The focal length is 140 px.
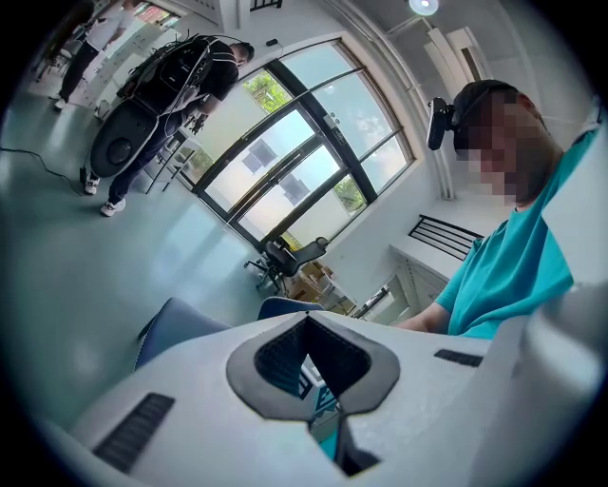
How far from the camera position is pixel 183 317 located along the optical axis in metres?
0.41

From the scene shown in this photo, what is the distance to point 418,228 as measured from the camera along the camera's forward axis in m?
3.27

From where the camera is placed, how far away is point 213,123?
179.6 centimetres

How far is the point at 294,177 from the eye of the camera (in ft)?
8.40

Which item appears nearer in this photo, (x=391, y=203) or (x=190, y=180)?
(x=190, y=180)

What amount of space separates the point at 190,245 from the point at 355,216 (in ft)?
10.16

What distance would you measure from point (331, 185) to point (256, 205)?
1.50 m

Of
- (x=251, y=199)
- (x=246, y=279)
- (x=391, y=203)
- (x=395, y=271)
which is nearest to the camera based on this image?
(x=246, y=279)

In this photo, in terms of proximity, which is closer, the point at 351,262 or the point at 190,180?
the point at 190,180

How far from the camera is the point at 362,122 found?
8.158ft

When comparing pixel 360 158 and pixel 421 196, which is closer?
pixel 360 158

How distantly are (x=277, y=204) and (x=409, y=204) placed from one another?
3259 millimetres

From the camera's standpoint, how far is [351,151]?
258.1 cm

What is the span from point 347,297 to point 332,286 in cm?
51.7

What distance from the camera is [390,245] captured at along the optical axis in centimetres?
340.5

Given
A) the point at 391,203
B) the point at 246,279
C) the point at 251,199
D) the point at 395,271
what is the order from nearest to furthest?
the point at 246,279, the point at 251,199, the point at 391,203, the point at 395,271

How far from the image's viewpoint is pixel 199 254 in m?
1.35

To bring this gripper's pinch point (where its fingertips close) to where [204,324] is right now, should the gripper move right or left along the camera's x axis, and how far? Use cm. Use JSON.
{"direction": "left", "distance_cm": 41.5}

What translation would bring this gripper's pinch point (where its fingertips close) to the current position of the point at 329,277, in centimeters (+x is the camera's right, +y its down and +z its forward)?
(43.8, 62.8, 256.6)

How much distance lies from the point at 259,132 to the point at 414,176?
12.053 feet

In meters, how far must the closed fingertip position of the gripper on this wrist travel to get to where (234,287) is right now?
1.66

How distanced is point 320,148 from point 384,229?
7.585 ft

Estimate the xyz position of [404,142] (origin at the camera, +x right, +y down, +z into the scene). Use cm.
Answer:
(258.1, -261.0, 289.2)

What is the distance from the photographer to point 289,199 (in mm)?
2682

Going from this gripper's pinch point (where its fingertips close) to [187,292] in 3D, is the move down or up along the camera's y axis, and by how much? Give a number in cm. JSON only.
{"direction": "down", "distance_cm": 35.3}

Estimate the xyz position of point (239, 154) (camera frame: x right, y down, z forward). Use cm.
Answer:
(-114.6, -151.5, 215.5)

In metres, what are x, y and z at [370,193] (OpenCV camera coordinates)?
(1.470, -1.100, 3.049)
